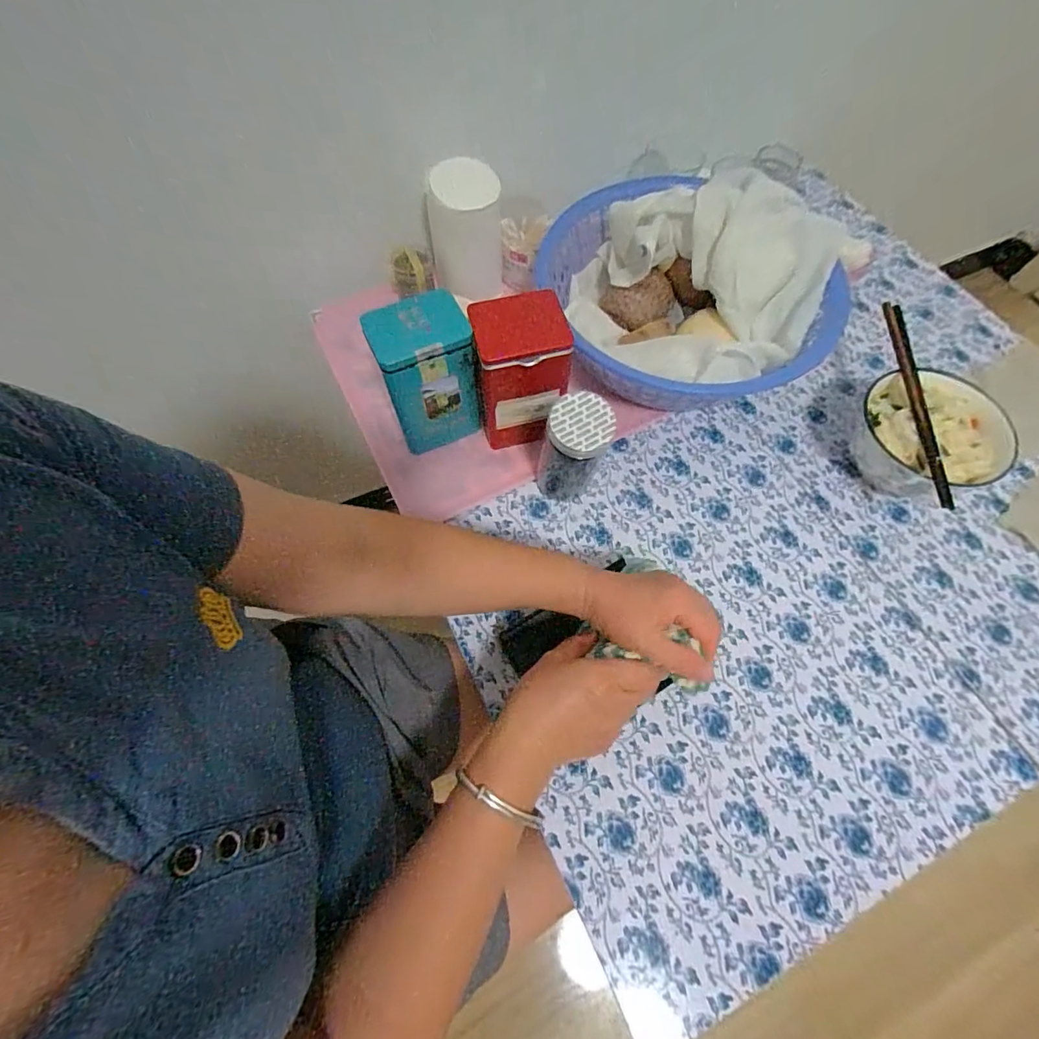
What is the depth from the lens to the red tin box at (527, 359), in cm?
47.2
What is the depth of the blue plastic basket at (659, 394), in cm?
51.6
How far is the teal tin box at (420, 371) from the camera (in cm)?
47.0
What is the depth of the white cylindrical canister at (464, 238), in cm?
56.1
